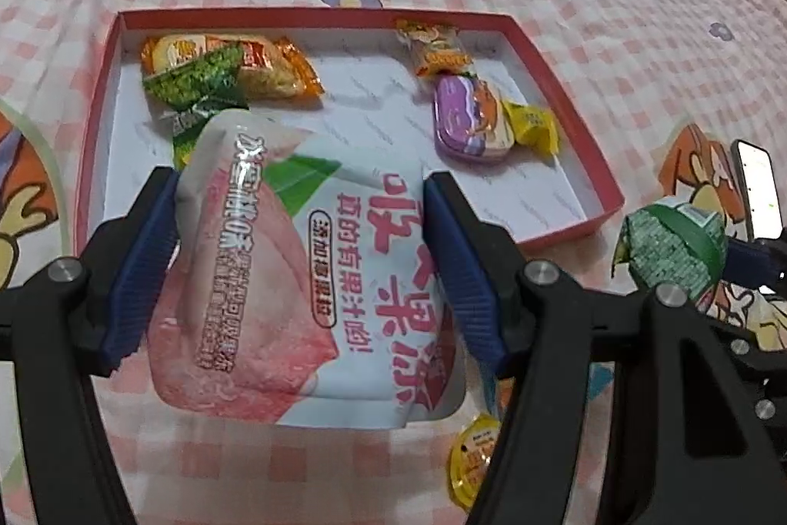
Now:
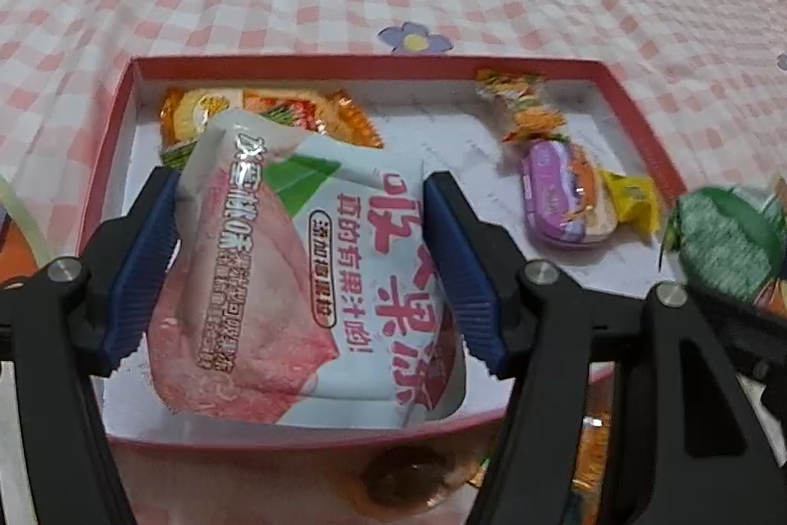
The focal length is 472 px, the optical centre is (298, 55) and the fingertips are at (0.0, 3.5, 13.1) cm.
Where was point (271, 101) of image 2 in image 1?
[227, 43]
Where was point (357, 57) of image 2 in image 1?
[298, 9]
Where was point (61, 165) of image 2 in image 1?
[64, 95]
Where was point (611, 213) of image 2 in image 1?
[509, 133]
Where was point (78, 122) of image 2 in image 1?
[76, 63]
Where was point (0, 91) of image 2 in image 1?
[7, 46]
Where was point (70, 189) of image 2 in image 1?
[72, 111]
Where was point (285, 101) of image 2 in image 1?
[238, 42]
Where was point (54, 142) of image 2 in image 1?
[57, 79]
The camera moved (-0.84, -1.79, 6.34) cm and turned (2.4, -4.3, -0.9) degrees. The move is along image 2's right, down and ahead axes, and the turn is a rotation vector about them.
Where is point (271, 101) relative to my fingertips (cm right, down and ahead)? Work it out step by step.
Match in image 1: (227, 43)
Lens distortion: small
Without the rotation = (227, 43) rotated by (-2.4, 4.3, 0.9) degrees = (263, 62)
Parallax in y = 62 - 101 = -39 px
Pixels from centre = 62 - 55 = 7 px
Depth = (focal length * move down - pixels from centre * move ahead) / parallax = (472 * (-1.79) - 7 * 6.34) / (-39) = (-844.88 - 44.38) / (-39) = -889.26 / (-39) = 22.8 cm
Right of the camera = (x - centre x) * depth / focal length = (271 - 298) * 22.8 / 472 = -1.3 cm
Down from the camera = (y - centre y) * depth / focal length = (101 - 55) * 22.8 / 472 = 2.2 cm
From the fingertips = (right, down, depth) - fingertips = (-1.3, 2.2, 22.8) - (0.0, 3.5, 13.1) = (-1.3, -1.3, 9.7) cm
Between the fingers? no
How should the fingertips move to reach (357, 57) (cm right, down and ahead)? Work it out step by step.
Match in image 1: (298, 9)
Lens distortion: small
Without the rotation = (298, 9) rotated by (-2.4, 4.3, 0.9) degrees = (334, 29)
Parallax in y = 29 - 57 = -28 px
Pixels from centre = 29 - 55 = -26 px
Depth = (focal length * move down - pixels from centre * move ahead) / parallax = (472 * (-1.79) - (-26) * 6.34) / (-28) = (-844.88 - (-164.84)) / (-28) = -680.04 / (-28) = 24.3 cm
Right of the camera = (x - centre x) * depth / focal length = (357 - 298) * 24.3 / 472 = 3.0 cm
Down from the camera = (y - centre y) * depth / focal length = (57 - 55) * 24.3 / 472 = 0.1 cm
From the fingertips = (right, down, depth) - fingertips = (3.0, 0.1, 24.3) - (0.0, 3.5, 13.1) = (3.0, -3.4, 11.2) cm
Between the fingers? no
